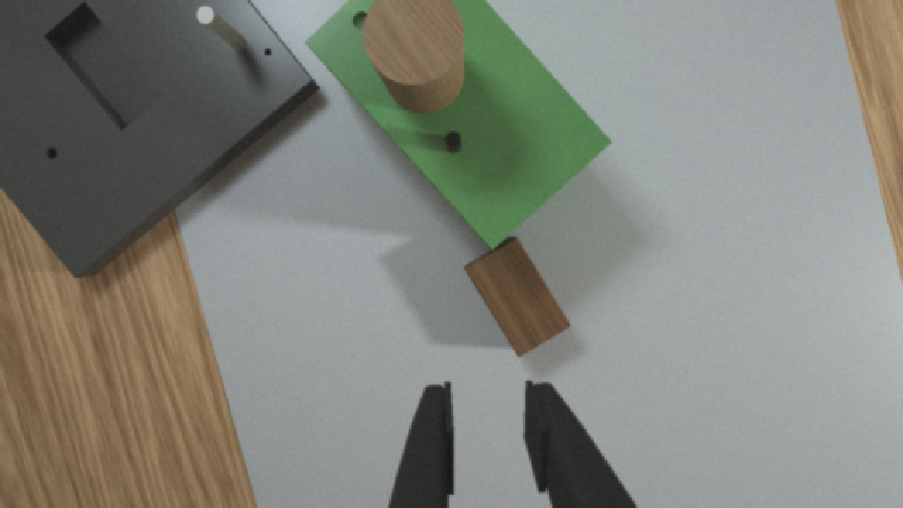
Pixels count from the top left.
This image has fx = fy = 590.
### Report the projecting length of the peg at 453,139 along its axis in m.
0.020 m.

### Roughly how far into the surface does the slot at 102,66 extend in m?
0.015 m.

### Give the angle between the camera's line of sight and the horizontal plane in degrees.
87°.

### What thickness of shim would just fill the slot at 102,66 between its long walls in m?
0.031 m.

